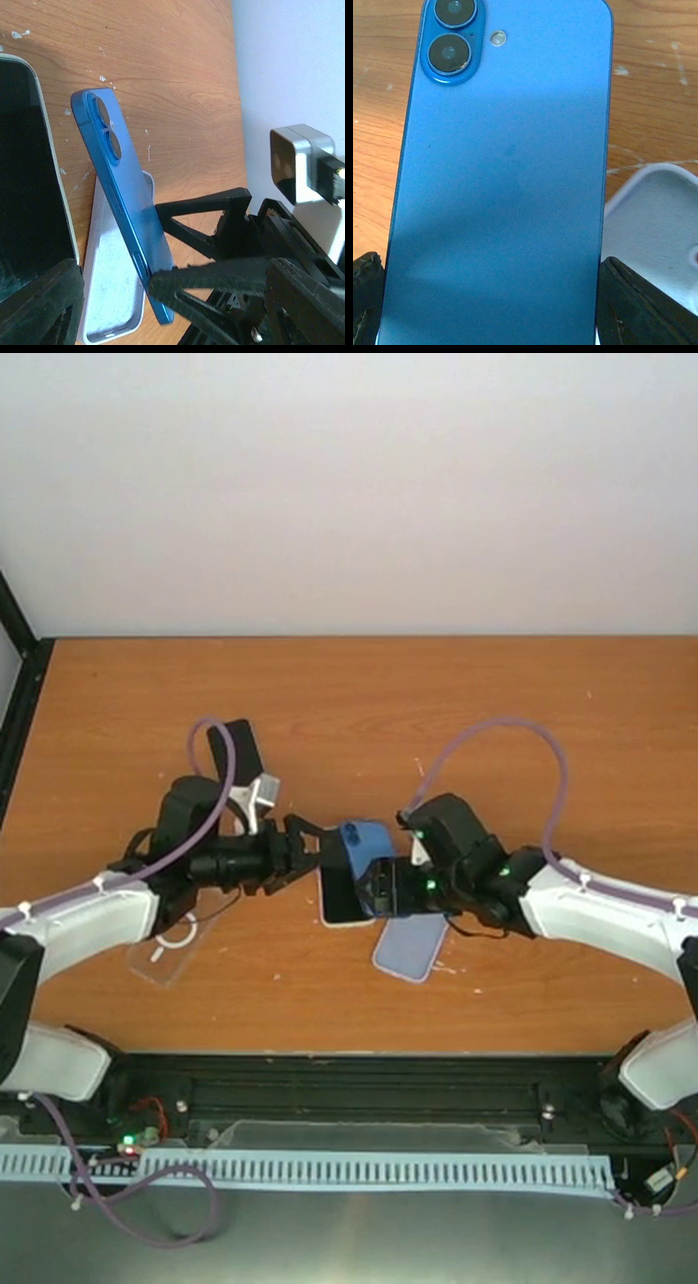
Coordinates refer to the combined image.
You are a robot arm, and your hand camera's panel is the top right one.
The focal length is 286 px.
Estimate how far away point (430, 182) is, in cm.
9.4
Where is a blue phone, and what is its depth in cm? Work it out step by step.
Pixel: (502, 185)
Opposite edges: (400, 165), (605, 178)
Apparent size = √((605 - 400)² + (178 - 165)²) = 205 px
Physical size ≈ 6.7 cm
Distance from the camera = focal length · physical size / apparent size = 286 · 6.7 / 205 = 9.3 cm
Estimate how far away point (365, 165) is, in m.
0.231
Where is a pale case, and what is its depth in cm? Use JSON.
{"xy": [661, 229], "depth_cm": 13.1}
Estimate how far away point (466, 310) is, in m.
0.090
